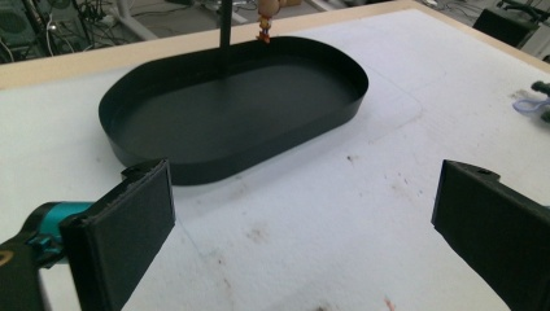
Q1. What does the black tray at pixel column 213, row 108 measure lengthwise?
Options: 23 inches | 11 inches
A1. 11 inches

Q2. The black tray at pixel column 213, row 108 — depth?
Options: 12 inches | 127 inches | 58 inches | 26 inches
A2. 12 inches

